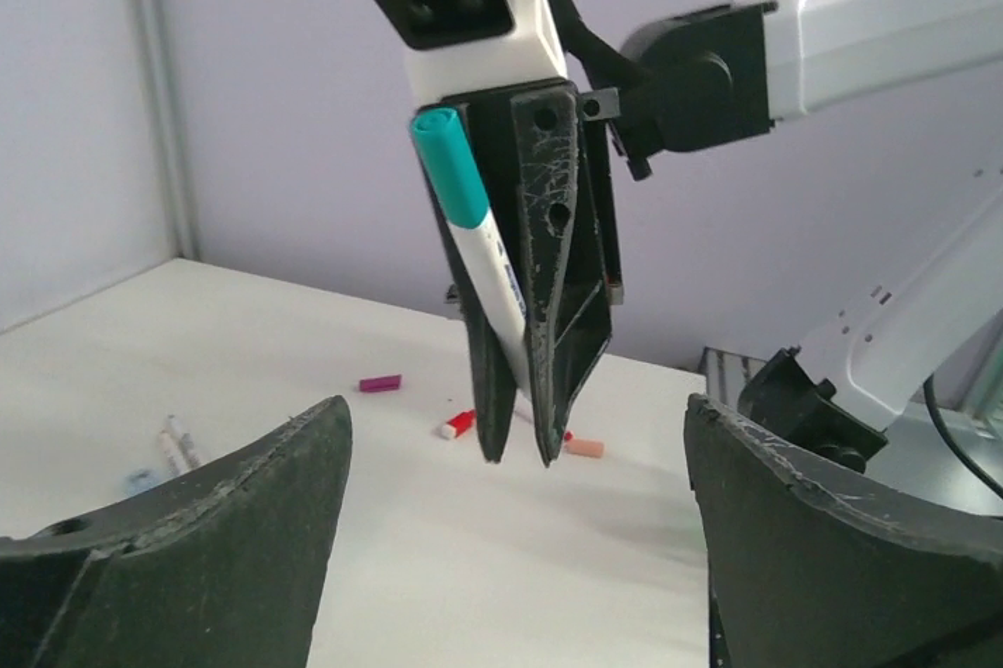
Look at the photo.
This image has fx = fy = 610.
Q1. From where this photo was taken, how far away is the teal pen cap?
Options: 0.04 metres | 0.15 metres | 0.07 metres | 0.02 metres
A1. 0.15 metres

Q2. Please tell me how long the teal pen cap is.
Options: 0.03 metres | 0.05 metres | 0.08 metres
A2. 0.03 metres

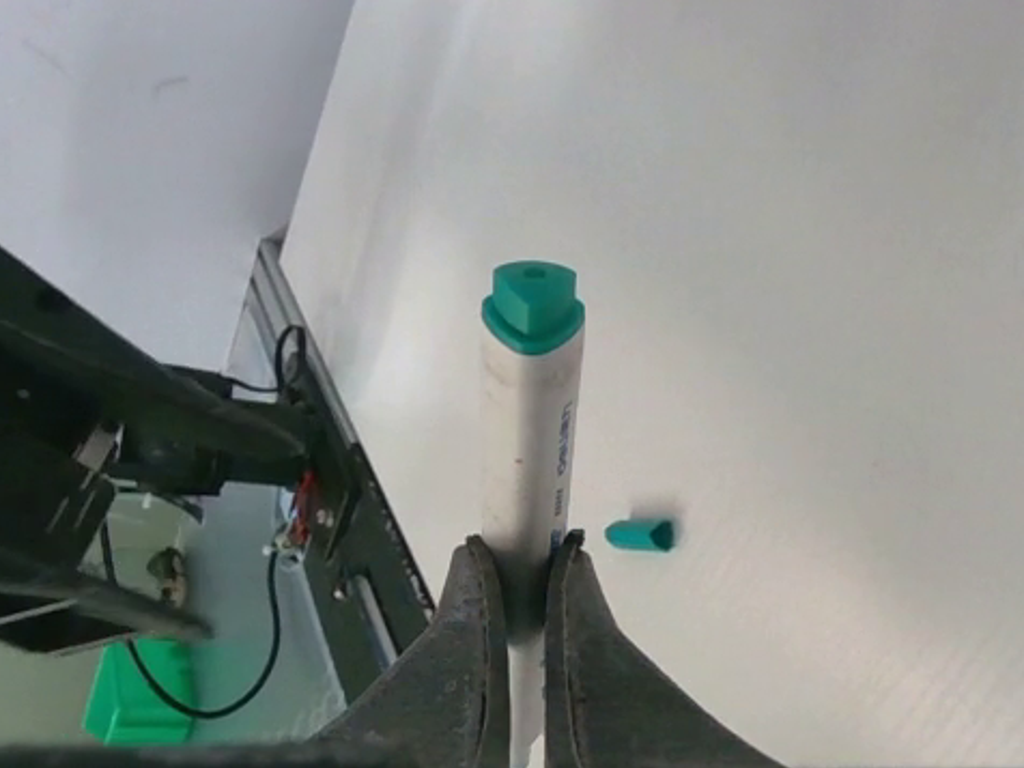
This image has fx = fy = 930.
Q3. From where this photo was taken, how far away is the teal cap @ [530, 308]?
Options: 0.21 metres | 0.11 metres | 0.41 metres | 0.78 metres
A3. 0.11 metres

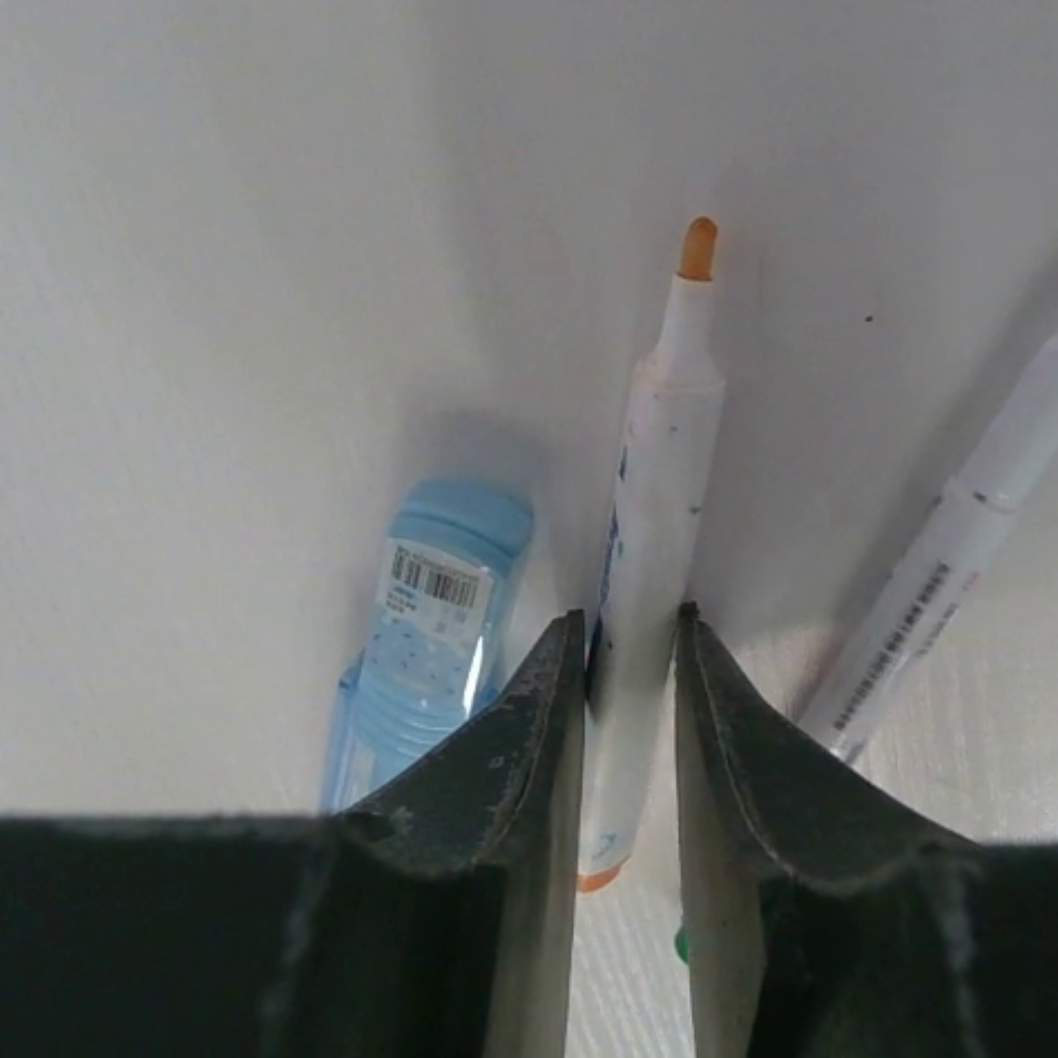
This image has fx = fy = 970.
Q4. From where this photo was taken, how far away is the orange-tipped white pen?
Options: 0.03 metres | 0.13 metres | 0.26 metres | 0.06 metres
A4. 0.13 metres

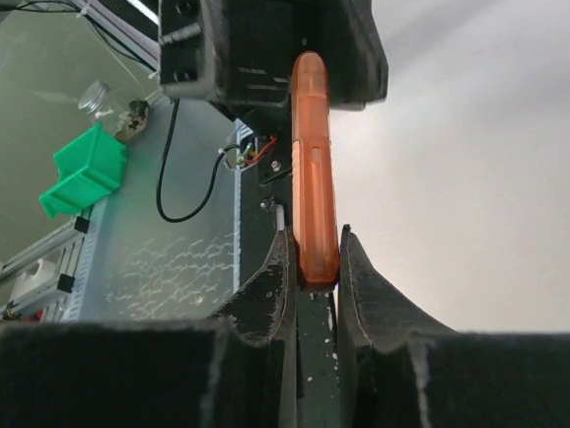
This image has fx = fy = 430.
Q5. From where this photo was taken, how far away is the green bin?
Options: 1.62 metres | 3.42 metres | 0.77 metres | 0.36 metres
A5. 0.77 metres

